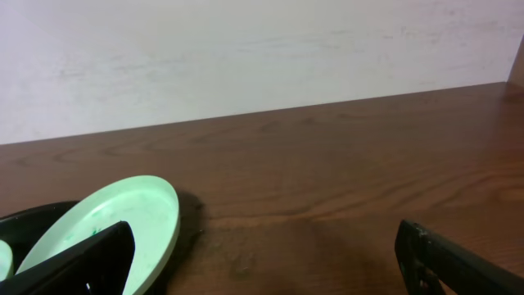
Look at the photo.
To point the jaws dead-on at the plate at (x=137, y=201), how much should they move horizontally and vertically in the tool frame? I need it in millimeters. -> Left by 160 millimeters, down by 136 millimeters.
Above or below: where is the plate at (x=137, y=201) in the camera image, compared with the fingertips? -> Above.
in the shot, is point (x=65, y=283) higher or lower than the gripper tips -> Lower.
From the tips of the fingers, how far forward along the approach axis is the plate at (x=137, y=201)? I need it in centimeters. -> 21.0 centimeters.
